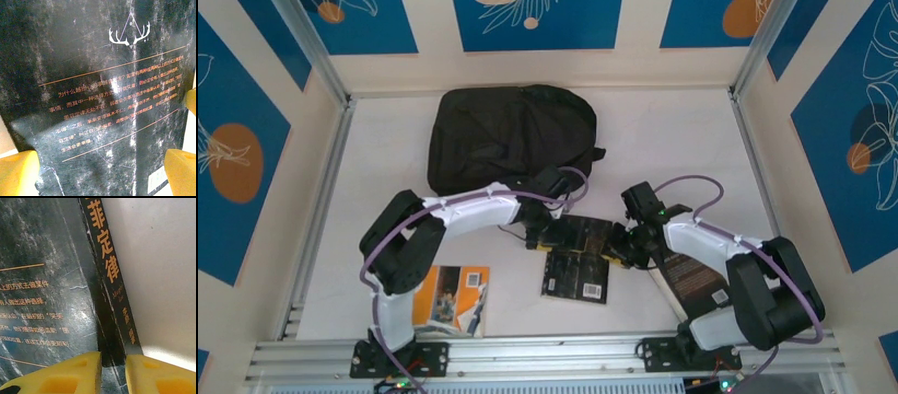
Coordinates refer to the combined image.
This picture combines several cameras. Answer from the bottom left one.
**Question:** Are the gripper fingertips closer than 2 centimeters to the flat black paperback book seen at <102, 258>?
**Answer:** No

